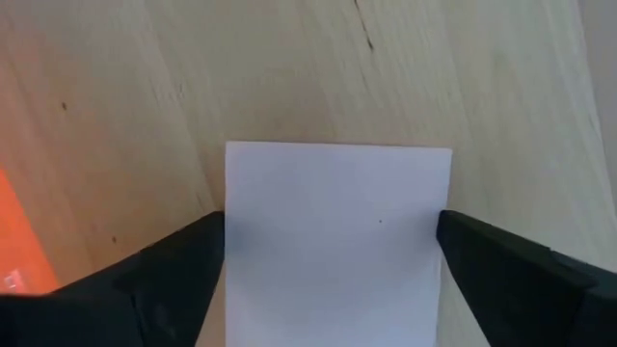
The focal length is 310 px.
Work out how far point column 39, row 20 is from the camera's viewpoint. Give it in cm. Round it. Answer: That's 9 cm.
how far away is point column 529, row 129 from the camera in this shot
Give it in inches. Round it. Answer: 4 in.
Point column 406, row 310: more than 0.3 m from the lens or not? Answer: No
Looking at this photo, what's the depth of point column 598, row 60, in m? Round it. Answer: Its depth is about 0.10 m.
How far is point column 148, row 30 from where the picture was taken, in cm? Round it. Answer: 9 cm, roughly.
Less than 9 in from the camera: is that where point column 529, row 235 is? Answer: Yes
